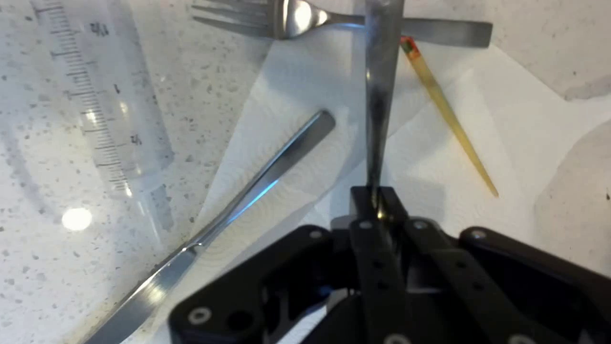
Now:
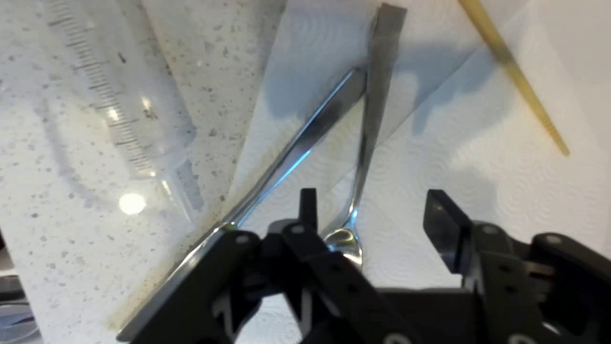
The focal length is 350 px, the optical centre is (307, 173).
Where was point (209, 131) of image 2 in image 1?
[186, 157]
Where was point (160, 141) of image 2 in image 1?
[140, 164]
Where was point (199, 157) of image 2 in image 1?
[173, 180]
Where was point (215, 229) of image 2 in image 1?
[183, 249]
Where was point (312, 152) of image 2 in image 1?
[280, 181]
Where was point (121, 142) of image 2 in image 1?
[104, 164]
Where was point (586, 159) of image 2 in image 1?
[511, 201]
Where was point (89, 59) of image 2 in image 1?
[87, 88]
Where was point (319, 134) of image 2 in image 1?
[288, 165]
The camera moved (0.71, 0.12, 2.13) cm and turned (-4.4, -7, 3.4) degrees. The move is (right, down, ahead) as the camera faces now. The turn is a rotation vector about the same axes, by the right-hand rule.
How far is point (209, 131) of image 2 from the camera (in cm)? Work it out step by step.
In image 1: (186, 157)
Lens distortion: small
Corrected for the turn = (186, 157) rotated by (4.4, 7, -3.4) degrees = (230, 137)
Parallax in x = 230 - 209 = 21 px
Pixels from centre = 230 - 307 = -77 px
Depth = (focal length * move right - pixels from centre * move ahead) / parallax = (350 * 0.71 - (-77) * 2.13) / 21 = (248.5 - (-164.01)) / 21 = 412.51 / 21 = 19.6 cm
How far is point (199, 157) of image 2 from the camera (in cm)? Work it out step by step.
In image 1: (173, 180)
Lens distortion: small
Corrected for the turn = (173, 180) rotated by (4.4, 7, -3.4) degrees = (220, 160)
Parallax in x = 220 - 199 = 21 px
Pixels from centre = 220 - 307 = -87 px
Depth = (focal length * move right - pixels from centre * move ahead) / parallax = (350 * 0.71 - (-87) * 2.13) / 21 = (248.5 - (-185.31)) / 21 = 433.81 / 21 = 20.7 cm
